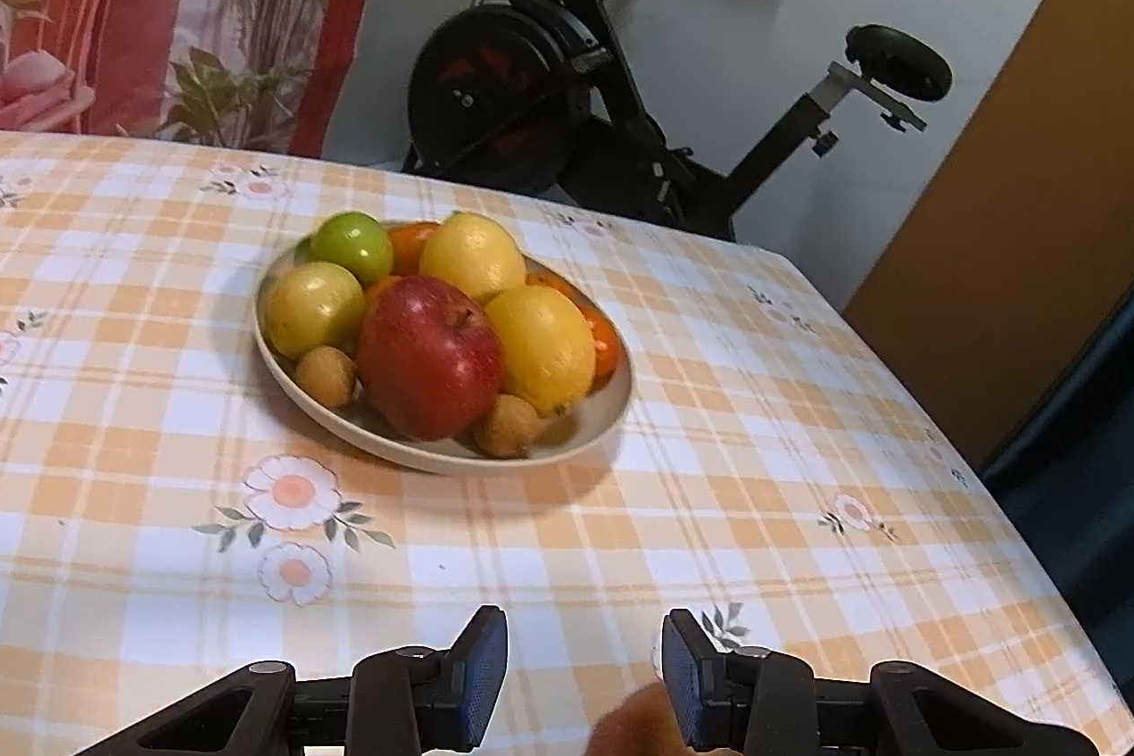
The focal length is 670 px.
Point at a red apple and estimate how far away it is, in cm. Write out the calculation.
Position in the image: (427, 353)
Endpoints: (377, 302), (481, 416)
Apparent size = √((481 − 377)² + (416 − 302)²) = 154 px
Real size ≈ 6.2 cm
Distance = focal length × real size / apparent size = 670 × 6.2 / 154 = 27.0 cm
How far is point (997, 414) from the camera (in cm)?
81.4
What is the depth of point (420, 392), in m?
0.250
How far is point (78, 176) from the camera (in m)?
0.327
